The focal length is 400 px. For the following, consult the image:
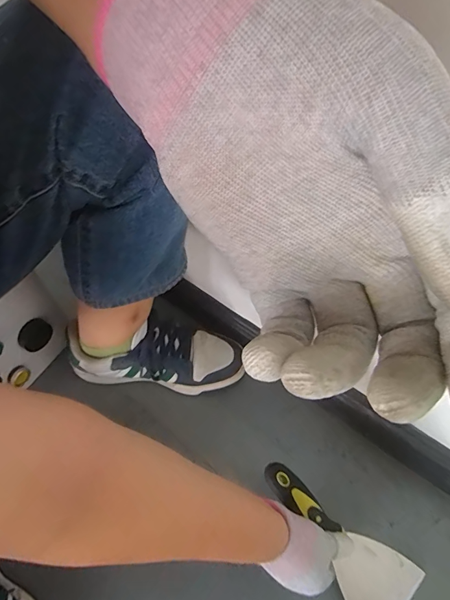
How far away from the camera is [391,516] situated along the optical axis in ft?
1.56

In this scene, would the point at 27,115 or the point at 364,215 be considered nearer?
the point at 364,215

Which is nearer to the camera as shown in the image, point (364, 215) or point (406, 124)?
point (406, 124)

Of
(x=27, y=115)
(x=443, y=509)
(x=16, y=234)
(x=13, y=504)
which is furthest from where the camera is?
(x=443, y=509)

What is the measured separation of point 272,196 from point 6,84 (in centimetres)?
22.4

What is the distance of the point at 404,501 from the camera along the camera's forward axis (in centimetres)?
48.6

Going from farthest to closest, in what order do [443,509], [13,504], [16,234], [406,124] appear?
[443,509] > [16,234] > [13,504] > [406,124]

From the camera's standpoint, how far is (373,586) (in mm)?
424

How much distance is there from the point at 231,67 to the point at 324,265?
2.61 inches

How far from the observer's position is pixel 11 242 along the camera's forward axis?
318 millimetres

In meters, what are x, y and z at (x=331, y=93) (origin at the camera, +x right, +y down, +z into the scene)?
(0.024, -0.047, 0.093)

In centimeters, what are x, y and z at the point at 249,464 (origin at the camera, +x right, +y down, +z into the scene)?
(3.3, 22.1, 52.7)

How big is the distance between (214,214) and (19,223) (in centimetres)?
23.2

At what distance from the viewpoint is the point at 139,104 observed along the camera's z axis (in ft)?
0.41

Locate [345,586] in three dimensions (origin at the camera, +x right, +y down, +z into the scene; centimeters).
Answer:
(13.0, 30.9, 42.2)

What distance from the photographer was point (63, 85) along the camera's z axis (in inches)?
9.22

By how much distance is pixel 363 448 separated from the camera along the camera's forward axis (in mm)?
527

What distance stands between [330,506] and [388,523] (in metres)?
0.07

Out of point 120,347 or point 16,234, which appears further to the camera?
point 120,347

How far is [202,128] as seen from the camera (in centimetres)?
11.3

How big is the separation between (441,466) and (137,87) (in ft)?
1.68

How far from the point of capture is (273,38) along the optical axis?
0.312 ft
